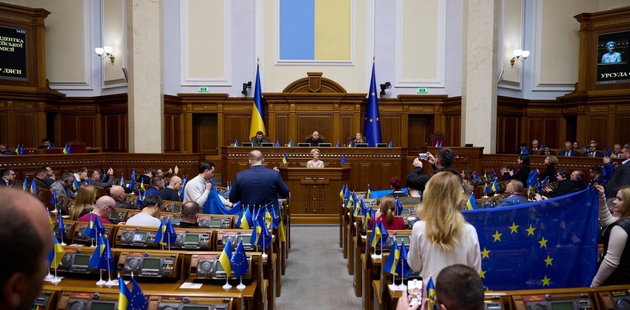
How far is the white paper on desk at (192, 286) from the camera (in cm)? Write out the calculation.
Edge pixels: (180, 285), (201, 286)
Real size ≈ 16.3 cm
Apparent size = √((201 − 180)² + (286 − 285)²) = 21 px
Focal length ≈ 420 px
Distance from the camera = focal length × real size ÷ apparent size = 420 × 16.3 ÷ 21 = 326.0 cm
